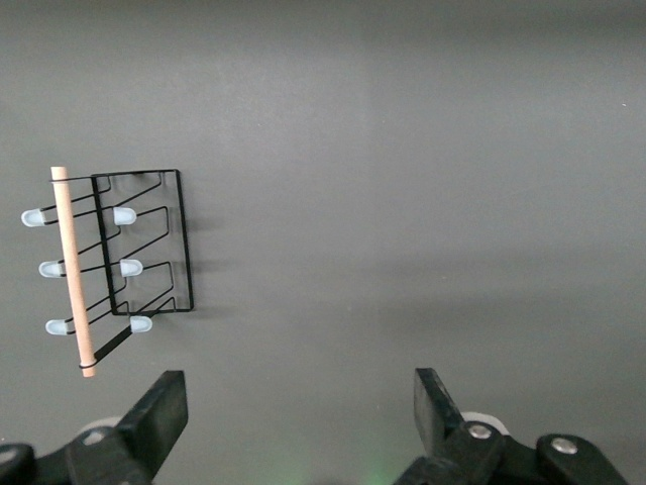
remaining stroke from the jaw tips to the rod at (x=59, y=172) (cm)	27
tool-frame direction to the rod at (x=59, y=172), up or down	up
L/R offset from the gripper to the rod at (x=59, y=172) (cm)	28 left
